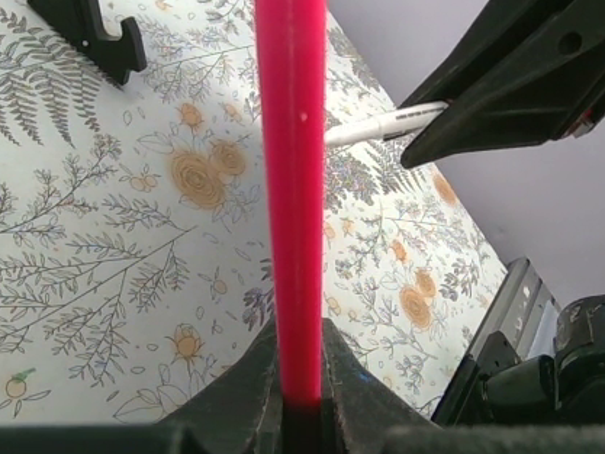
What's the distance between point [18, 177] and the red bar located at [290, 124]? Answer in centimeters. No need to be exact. Around 26 centimeters.
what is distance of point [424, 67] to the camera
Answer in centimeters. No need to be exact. Around 70 centimeters.
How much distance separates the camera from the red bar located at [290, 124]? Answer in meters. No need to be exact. Around 0.06 meters.
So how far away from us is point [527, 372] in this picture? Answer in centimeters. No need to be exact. Around 44 centimeters.
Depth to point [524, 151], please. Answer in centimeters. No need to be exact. Around 68 centimeters.
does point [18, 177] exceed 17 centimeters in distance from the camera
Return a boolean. True
